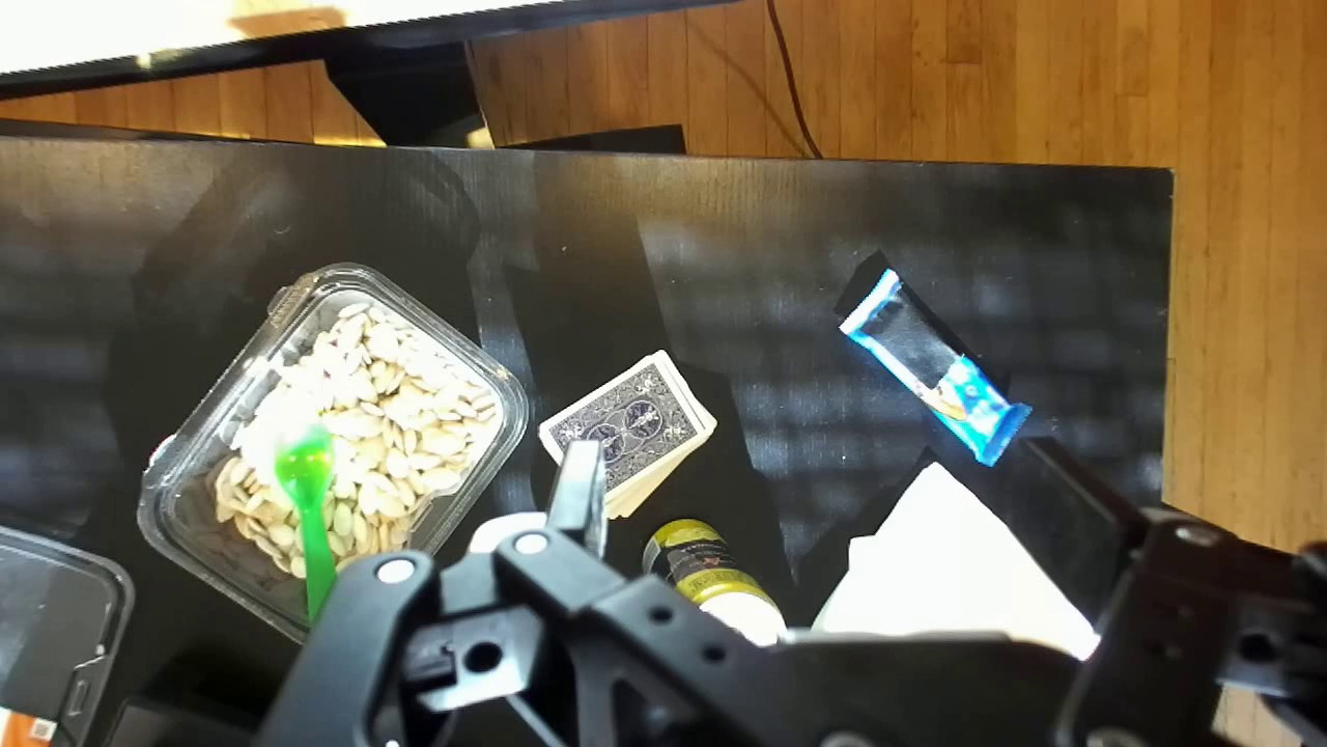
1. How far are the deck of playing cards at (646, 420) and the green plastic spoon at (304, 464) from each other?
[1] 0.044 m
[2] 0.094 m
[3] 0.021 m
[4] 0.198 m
4
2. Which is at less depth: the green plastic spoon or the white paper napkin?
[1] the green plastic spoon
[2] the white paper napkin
1
